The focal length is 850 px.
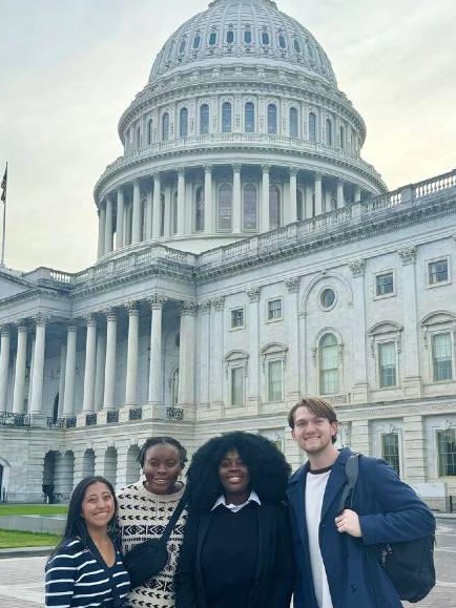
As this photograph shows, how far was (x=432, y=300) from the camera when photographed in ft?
160

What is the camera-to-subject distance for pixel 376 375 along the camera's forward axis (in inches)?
2025

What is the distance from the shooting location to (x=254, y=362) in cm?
5986

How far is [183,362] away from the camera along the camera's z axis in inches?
2547

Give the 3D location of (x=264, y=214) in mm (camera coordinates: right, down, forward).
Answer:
(3407, -8277, 79402)

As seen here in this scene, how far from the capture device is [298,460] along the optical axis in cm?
5359

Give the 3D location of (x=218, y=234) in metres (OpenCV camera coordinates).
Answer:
(-0.86, -6.27, 77.68)

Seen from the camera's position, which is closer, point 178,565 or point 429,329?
point 178,565

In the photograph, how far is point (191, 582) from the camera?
4.83 m

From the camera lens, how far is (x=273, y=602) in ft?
15.5

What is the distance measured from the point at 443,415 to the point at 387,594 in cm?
4375

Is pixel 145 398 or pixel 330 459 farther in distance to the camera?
pixel 145 398

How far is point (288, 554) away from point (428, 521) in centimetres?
82

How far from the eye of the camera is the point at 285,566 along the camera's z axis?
4.82 meters

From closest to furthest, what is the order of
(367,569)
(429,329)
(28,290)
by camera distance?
(367,569)
(429,329)
(28,290)

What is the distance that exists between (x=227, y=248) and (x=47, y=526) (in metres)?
37.9

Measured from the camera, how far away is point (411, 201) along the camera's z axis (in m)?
50.8

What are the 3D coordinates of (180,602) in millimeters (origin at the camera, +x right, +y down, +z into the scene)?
(-269, 1689, 4803)

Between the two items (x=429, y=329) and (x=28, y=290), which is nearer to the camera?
(x=429, y=329)

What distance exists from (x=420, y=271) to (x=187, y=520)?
153 ft

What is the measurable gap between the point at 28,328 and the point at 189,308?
17.0 metres

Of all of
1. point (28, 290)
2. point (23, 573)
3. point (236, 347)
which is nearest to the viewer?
point (23, 573)

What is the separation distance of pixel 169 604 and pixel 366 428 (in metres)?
46.8
